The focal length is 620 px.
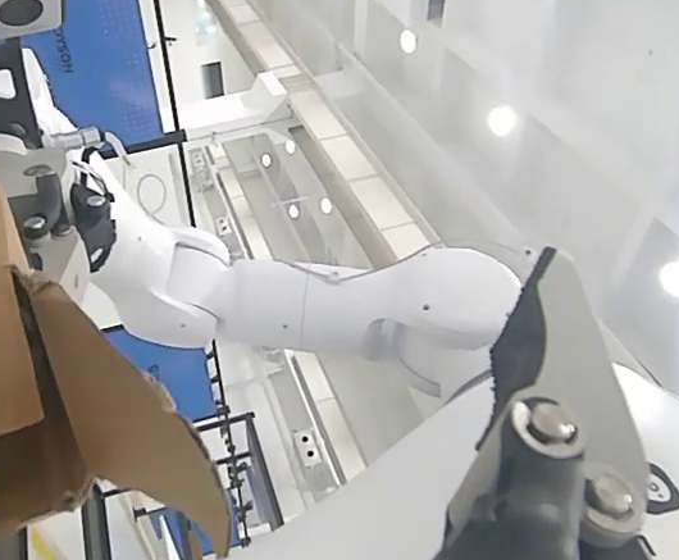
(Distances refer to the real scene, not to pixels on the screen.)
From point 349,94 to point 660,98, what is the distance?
3.231 m

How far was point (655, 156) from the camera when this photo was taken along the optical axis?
445.4 cm

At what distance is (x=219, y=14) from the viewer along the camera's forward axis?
22.717ft

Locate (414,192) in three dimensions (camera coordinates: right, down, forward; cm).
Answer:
(73.1, -86.6, 627.6)

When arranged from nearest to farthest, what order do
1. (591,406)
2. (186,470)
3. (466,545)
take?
(466,545)
(591,406)
(186,470)

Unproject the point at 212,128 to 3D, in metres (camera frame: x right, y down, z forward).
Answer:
(-1.357, -1.630, 6.437)

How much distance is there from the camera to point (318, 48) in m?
6.962

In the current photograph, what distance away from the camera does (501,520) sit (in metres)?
0.077

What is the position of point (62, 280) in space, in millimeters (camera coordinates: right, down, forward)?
(-97, 1, 205)

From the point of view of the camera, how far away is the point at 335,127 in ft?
22.291

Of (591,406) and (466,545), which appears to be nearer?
(466,545)

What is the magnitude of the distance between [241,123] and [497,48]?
9.092ft

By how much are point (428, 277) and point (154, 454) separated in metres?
0.471

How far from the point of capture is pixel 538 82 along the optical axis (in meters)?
4.957

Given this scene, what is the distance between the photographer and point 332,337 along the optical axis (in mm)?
609

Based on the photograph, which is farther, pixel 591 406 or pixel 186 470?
pixel 186 470

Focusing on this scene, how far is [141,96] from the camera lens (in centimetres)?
314.7

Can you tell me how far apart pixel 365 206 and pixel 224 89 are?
231.6cm

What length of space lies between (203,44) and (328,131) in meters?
1.788

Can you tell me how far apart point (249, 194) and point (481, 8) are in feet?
10.058

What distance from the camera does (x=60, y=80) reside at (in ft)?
9.515

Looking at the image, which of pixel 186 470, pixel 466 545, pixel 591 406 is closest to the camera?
pixel 466 545
